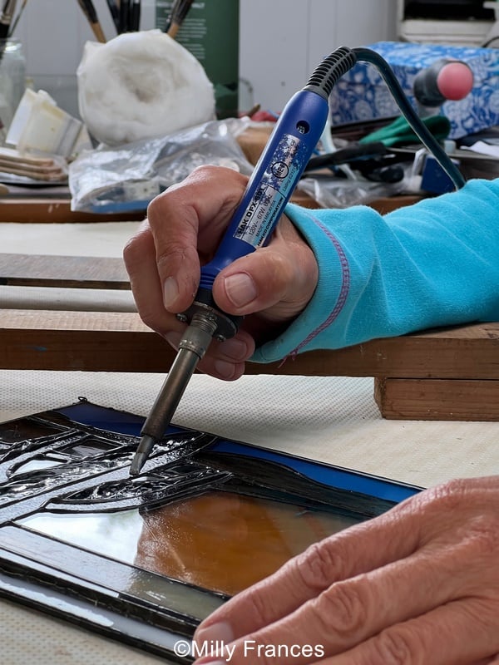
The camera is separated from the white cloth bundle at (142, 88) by 52.6in.
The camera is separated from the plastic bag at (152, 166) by 48.3in.
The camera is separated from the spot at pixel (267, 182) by 26.3in.
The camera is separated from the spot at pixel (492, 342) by 28.7in.
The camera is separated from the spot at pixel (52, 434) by 25.9in.
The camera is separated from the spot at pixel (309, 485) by 24.1in.
